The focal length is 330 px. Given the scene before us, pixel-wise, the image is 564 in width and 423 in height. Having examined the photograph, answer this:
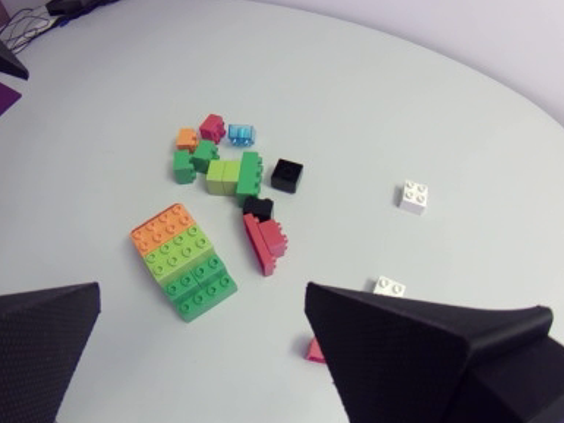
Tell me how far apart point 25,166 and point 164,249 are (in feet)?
1.192

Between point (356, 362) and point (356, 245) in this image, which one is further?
point (356, 245)

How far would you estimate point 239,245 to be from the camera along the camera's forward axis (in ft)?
1.209

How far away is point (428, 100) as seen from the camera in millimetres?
509

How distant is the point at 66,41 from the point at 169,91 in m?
0.487

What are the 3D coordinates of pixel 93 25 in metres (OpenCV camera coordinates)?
(-0.502, -0.533, 0.719)

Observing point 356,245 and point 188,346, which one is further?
point 356,245

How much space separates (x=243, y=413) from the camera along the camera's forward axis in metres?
0.274

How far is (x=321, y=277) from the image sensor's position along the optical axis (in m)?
0.350

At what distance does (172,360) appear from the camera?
0.298 metres

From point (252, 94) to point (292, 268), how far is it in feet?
0.963

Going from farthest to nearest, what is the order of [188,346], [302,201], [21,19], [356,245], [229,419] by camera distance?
[21,19]
[302,201]
[356,245]
[188,346]
[229,419]

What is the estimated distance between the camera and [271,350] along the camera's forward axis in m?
0.309

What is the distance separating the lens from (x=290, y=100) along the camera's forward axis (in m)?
0.498

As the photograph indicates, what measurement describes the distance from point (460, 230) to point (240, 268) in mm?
276

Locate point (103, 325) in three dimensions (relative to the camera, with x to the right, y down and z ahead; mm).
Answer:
(-189, 128, 311)

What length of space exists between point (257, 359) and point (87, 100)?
53.6 centimetres

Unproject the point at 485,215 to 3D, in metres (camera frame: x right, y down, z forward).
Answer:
(0.280, 0.007, 0.392)

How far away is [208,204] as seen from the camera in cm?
39.7

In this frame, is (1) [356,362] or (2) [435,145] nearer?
(1) [356,362]

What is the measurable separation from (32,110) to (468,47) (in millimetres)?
928

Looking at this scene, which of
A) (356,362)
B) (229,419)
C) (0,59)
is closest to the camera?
(356,362)

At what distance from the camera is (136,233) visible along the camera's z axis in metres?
0.309
